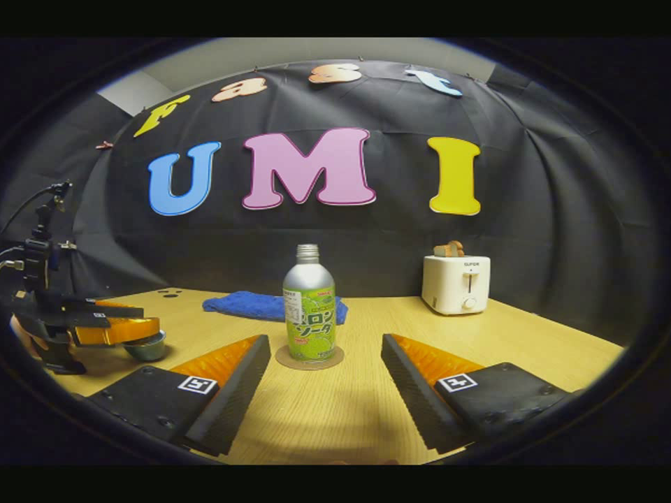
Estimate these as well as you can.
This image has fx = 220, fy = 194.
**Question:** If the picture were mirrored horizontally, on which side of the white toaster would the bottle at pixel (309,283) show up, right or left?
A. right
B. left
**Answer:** A

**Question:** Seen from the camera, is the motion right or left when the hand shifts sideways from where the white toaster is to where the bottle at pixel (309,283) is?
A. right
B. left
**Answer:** B

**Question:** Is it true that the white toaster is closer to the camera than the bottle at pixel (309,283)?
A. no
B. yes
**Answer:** A

